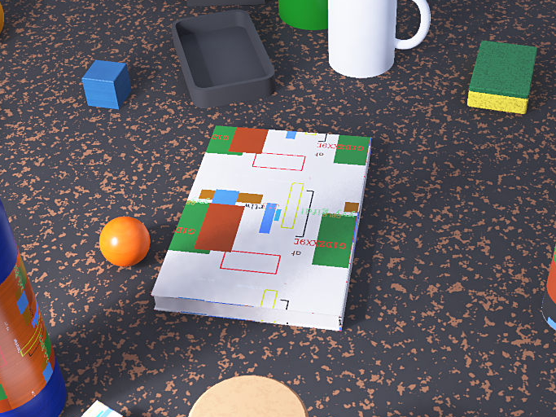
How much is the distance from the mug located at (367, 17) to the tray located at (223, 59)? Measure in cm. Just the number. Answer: 17.8
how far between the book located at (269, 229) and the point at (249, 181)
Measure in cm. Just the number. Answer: 6.7
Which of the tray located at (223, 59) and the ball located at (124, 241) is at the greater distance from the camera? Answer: tray
